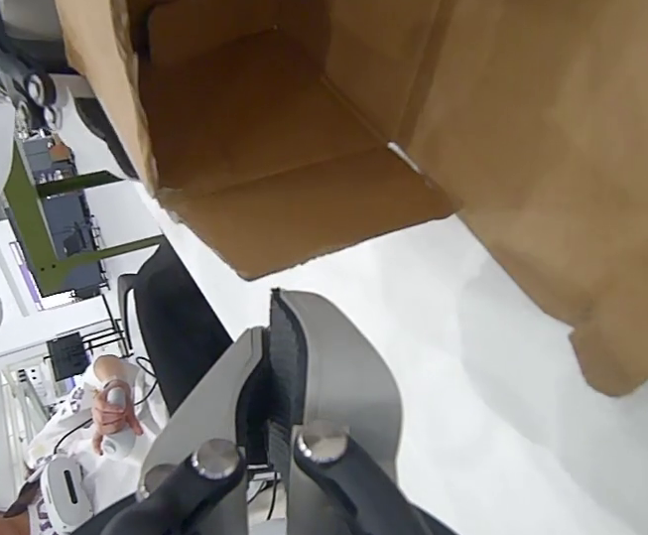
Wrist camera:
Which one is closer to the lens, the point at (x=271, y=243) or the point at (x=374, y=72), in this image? the point at (x=271, y=243)
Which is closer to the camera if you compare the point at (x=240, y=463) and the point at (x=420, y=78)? the point at (x=240, y=463)
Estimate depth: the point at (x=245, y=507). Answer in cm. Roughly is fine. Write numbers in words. eight centimetres
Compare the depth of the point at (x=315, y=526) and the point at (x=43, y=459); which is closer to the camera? the point at (x=315, y=526)
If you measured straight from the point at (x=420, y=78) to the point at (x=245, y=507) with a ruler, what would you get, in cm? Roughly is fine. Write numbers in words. twelve centimetres
